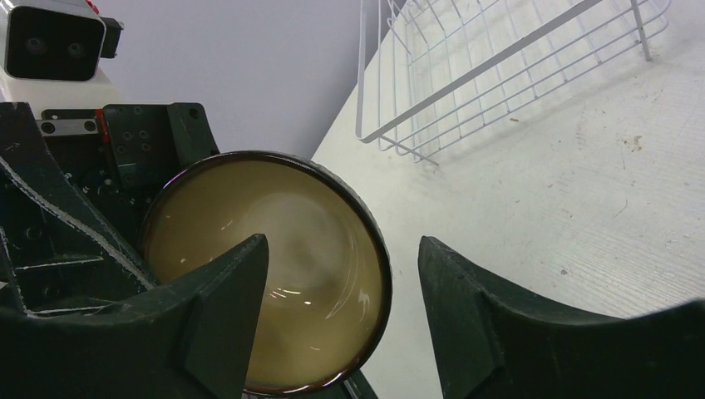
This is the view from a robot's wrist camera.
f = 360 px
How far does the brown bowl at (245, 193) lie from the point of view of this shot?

6.3 inches.

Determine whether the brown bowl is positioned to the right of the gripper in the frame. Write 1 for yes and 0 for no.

0

